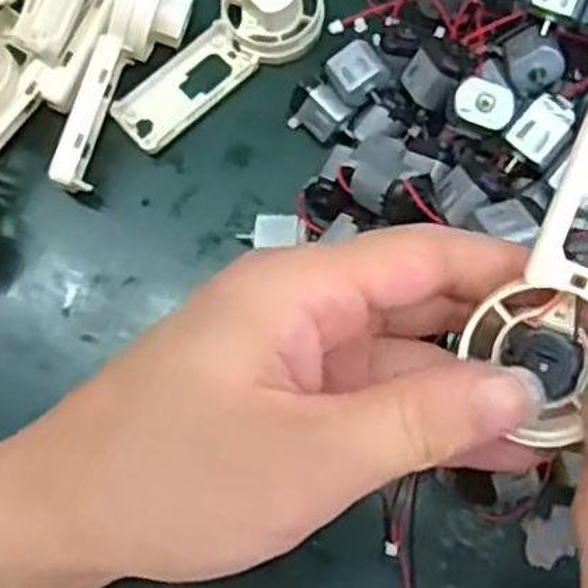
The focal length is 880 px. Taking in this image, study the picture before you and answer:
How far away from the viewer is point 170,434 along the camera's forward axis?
0.645ft

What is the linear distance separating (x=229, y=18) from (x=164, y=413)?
7.75 inches

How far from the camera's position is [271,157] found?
0.339 metres

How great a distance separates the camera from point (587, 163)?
19.6 cm

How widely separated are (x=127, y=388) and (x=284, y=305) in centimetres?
4.0

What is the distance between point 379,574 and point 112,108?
0.196 metres

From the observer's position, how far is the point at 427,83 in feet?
1.015

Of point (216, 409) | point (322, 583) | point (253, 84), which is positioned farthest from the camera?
point (253, 84)

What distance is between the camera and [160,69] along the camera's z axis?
34.2cm

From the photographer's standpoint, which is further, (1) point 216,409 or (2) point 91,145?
(2) point 91,145

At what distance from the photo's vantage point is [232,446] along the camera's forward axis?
19.7 cm

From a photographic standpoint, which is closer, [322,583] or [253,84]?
[322,583]

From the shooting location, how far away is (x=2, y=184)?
34.8 cm

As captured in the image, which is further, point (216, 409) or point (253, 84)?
point (253, 84)

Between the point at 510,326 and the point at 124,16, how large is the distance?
186 mm

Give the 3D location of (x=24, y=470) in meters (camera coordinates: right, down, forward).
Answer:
(-0.061, 0.040, 0.210)

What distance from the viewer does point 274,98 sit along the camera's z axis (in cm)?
34.0

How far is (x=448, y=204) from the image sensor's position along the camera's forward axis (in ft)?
0.908

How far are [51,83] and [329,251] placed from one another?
0.545ft

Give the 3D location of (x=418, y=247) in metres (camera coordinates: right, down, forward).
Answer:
(0.031, -0.012, 0.215)

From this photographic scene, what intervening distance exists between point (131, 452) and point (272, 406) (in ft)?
0.105

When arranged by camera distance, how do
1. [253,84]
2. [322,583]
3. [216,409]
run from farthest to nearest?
[253,84] → [322,583] → [216,409]

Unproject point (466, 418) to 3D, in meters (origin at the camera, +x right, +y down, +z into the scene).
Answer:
(0.040, 0.028, 0.204)
